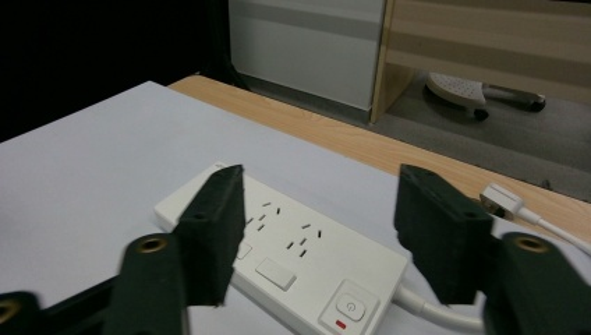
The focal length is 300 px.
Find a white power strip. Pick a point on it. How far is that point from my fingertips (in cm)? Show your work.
Where the fingertips would meet: at (319, 185), depth ≈ 11.2 cm
White power strip: at (321, 275), depth ≈ 22.3 cm
Forward = object depth - fingertip depth = 22.3 - 11.2 = 11.1 cm
Right of the fingertips ≈ 1.1 cm
Down from the fingertips ≈ 7.3 cm
Total distance = sqrt(forward^2 + right^2 + down^2) = sqrt(11.1^2 + 1.1^2 + 7.3^2) = 13.3 cm
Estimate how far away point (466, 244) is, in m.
0.067
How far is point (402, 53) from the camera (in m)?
1.319
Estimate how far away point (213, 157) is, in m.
0.378
